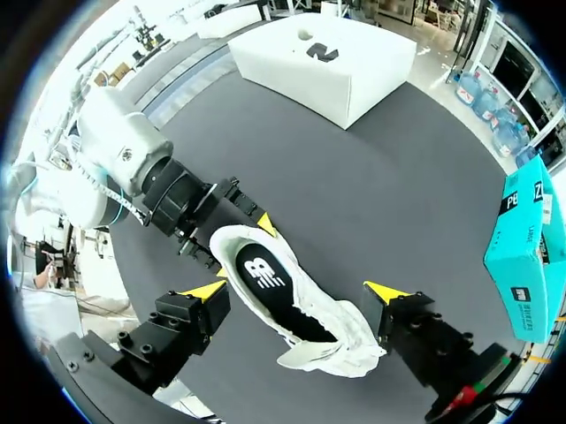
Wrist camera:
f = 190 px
(1) From the camera's viewpoint, is point x=199, y=309 closer in than point x=387, y=282? Answer yes or no.
Solution: yes
(2) How much distance separates the camera from point x=391, y=337? (Unit: metres) Roughly is fine.
Solution: 0.07m
(3) Which is closest to the camera between the dark insole seen at x=261, y=269 and point x=349, y=217?
Solution: the dark insole seen at x=261, y=269
(4) What depth does the camera see point x=202, y=178 at? (Unit: metres) Roughly is fine.
Solution: 0.35m
(5) camera to point x=413, y=224 distance pls
(Unit: metres) Roughly is fine.
Solution: 0.27m
(6) What depth would a depth sensor at the camera report for point x=368, y=215? (Unit: metres) Roughly is fine.
Solution: 0.29m
